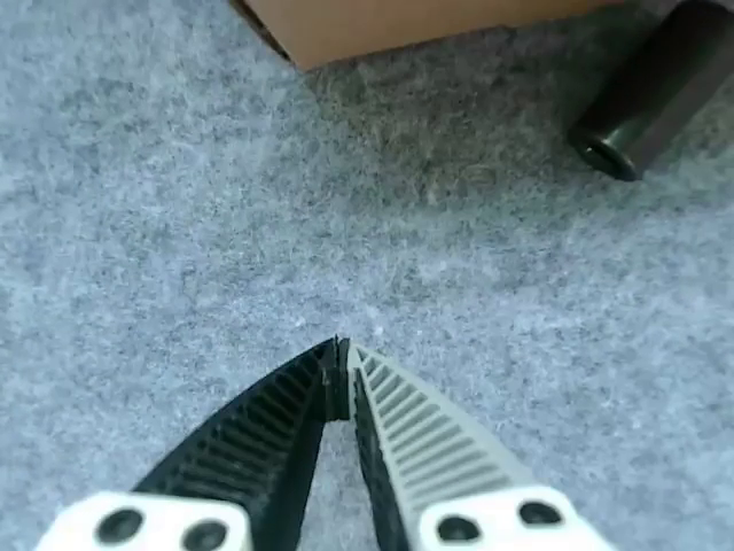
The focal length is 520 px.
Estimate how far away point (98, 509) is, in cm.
7.1
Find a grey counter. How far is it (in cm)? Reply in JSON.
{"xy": [138, 206], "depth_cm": 12.9}
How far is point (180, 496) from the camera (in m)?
0.08
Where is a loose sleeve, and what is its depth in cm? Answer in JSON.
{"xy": [654, 85], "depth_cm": 10.2}
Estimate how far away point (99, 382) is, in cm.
13.5
